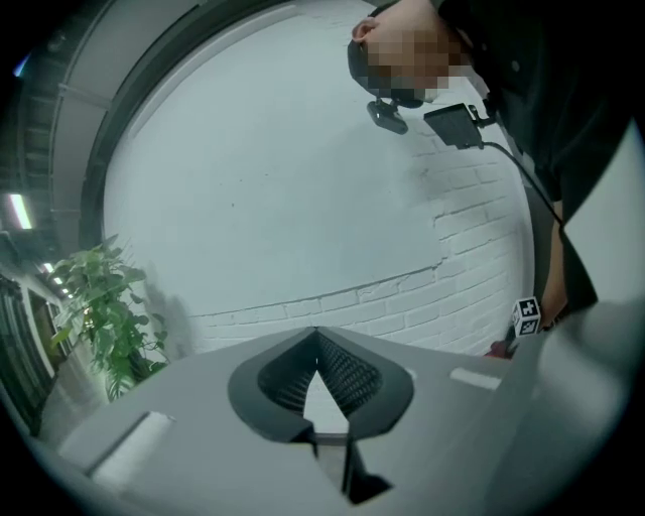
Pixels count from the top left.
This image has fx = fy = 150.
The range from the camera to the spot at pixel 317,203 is 42 cm.
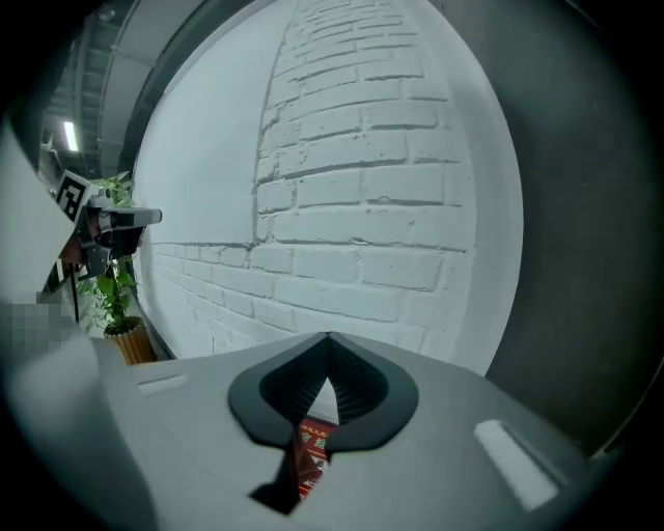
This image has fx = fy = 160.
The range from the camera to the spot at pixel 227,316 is 40 cm.
